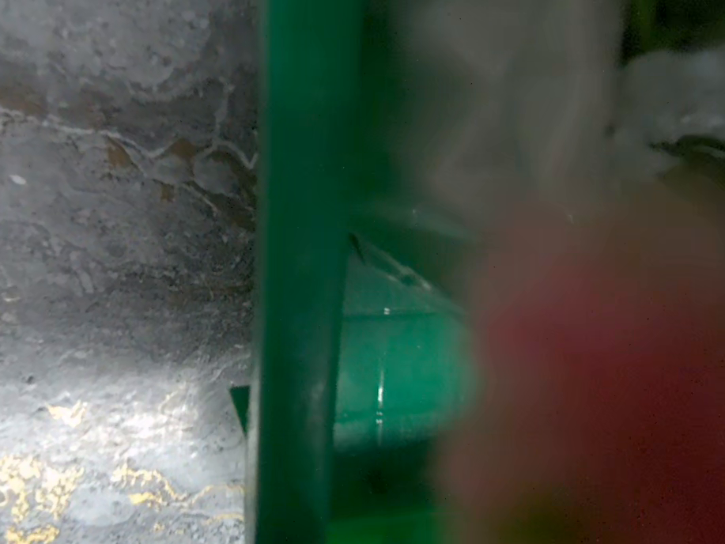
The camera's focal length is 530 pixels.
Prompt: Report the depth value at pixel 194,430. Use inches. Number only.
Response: 5.4

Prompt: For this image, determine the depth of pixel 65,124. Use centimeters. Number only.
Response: 10.9

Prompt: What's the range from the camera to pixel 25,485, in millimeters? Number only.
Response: 121

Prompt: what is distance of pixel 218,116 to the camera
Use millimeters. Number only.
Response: 122

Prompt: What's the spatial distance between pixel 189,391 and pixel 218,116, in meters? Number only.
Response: 0.065

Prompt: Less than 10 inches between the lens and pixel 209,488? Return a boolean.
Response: True

